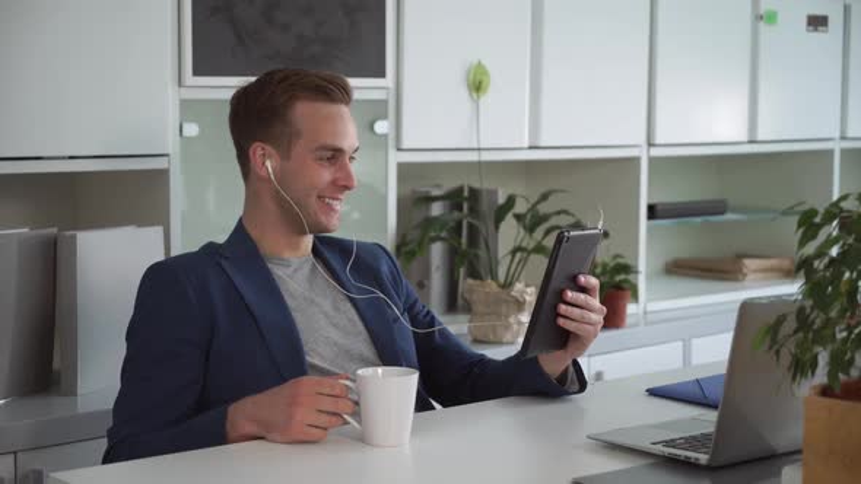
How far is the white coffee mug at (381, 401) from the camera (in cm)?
177.2
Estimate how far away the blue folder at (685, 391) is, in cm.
220.7
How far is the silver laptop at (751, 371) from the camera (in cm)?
173.4
